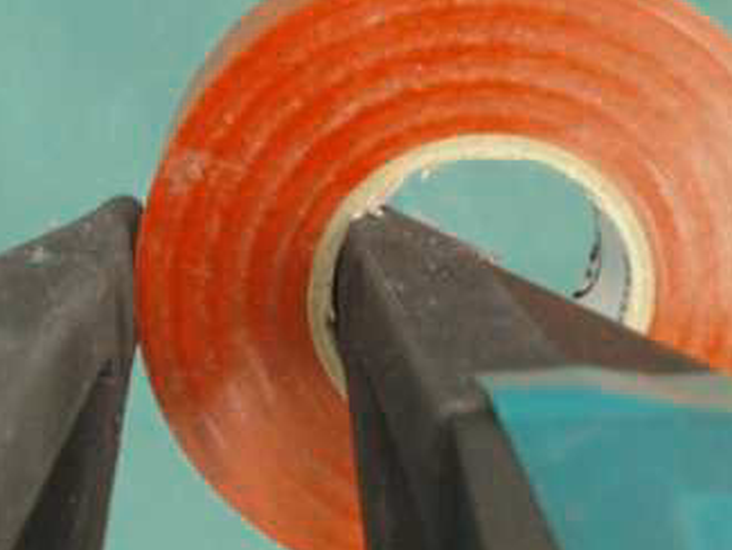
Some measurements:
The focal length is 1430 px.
Query: Can you measure the spot at pixel (197,21) to the spot at pixel (692,370) (cm)? No need to be exact. Tell me briefly.
Result: I'd say 24 centimeters.
Query: Can you measure the spot at pixel (640,537) to the spot at pixel (485,508) (cm)? No need to be exact. Tell me briefly.
Result: I'd say 1 centimeter.
Query: Can you measure the spot at pixel (82,71) to the spot at pixel (532,478) (cm)? No need to be exact. Tell me briefly.
Result: I'd say 25 centimeters.
Query: the depth at the spot at pixel (197,21) (cm)? No need to be exact. Tell me briefly.
Result: Close to 33 centimeters.
Query: Please report the distance between the lens and the spot at pixel (532,478). [cm] No need to be exact. Tell me briefly.
Result: 10 centimeters, roughly.
